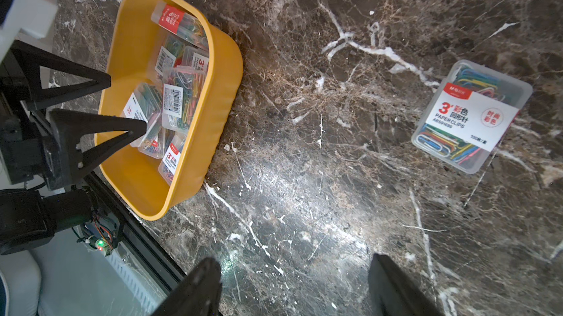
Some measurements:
**Question:** Operator question: is the yellow storage box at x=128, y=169 on the right of the gripper? Return a boolean.
**Answer:** False

**Question:** Robot, how far forward along the tool axis is the yellow storage box from your fingertips, in centimetres?
**Answer:** 21.0

